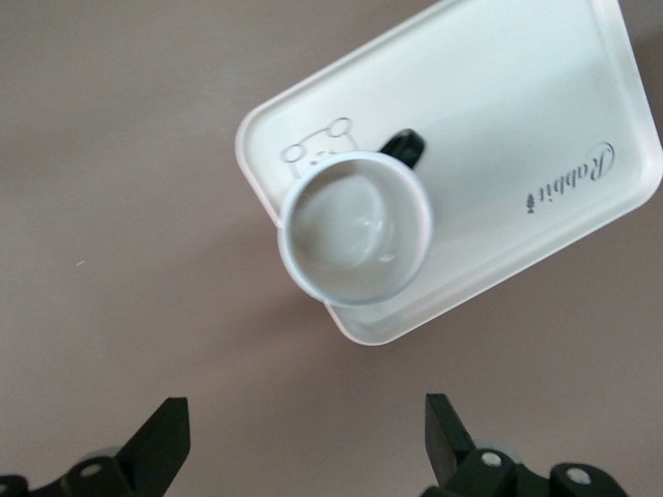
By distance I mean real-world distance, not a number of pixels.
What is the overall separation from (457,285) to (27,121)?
1.190 feet

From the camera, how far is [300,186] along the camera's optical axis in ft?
0.792

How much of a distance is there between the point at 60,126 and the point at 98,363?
19.6cm

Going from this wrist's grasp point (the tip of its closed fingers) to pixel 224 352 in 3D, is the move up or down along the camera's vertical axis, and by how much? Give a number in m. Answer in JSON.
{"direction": "down", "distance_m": 0.025}

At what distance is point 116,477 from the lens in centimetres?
10.0

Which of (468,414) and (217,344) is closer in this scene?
(217,344)

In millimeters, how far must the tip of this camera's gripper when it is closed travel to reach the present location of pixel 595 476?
101

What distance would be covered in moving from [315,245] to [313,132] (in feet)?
0.297

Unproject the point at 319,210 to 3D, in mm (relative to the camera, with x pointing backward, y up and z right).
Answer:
(-326, 34, -12)

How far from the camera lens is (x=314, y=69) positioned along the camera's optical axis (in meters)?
0.303

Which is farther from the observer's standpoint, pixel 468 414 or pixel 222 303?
pixel 468 414

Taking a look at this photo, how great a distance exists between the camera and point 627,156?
33.6 centimetres

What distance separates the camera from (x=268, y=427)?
0.371 meters

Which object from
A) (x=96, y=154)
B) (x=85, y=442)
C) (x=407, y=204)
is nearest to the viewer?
(x=407, y=204)

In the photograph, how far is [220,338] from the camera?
34.7 cm

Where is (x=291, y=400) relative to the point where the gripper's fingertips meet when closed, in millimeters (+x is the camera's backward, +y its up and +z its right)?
(-202, -73, -29)

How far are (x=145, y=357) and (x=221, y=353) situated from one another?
0.213 ft

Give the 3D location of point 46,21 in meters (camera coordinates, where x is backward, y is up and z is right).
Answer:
(-0.282, 0.164, -0.204)

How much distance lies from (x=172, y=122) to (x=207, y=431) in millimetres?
271

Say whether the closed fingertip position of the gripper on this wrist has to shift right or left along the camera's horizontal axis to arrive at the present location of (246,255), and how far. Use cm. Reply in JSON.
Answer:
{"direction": "left", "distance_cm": 6.3}

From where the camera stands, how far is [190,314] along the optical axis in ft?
1.117

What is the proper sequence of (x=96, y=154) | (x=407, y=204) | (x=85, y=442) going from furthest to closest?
(x=85, y=442)
(x=96, y=154)
(x=407, y=204)

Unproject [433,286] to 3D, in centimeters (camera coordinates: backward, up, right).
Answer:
(-35.0, -2.9, 8.6)

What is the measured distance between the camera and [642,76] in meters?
0.323

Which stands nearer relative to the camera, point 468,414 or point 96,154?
point 96,154

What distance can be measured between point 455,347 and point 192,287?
0.785 feet

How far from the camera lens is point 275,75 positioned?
30.2 cm
